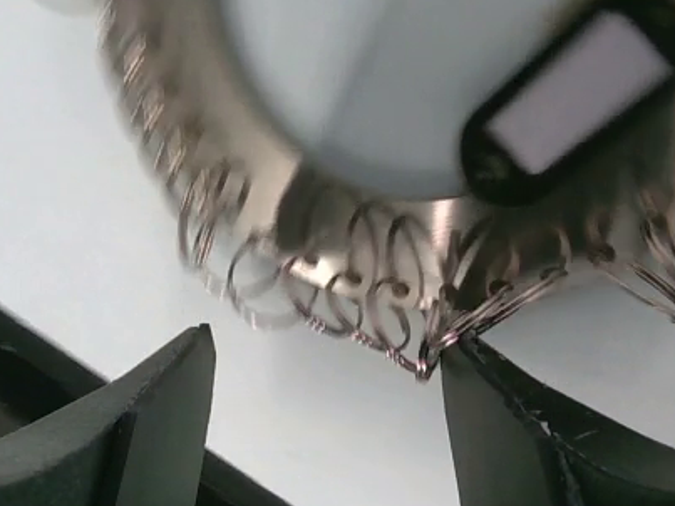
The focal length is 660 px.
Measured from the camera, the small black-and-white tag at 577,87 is 12.3 cm away.
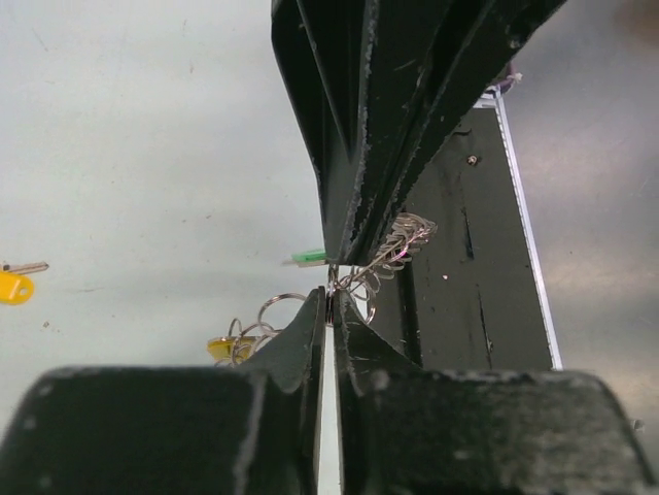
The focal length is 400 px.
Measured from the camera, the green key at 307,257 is 34.8 cm away.
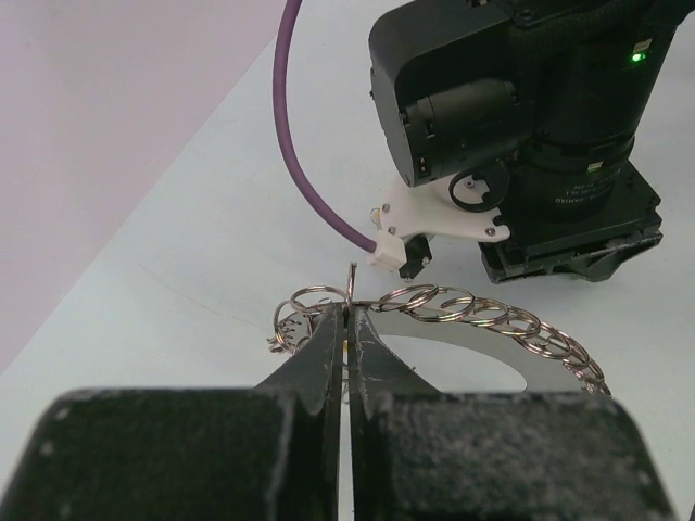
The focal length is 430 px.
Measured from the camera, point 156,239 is 58.4 cm away.
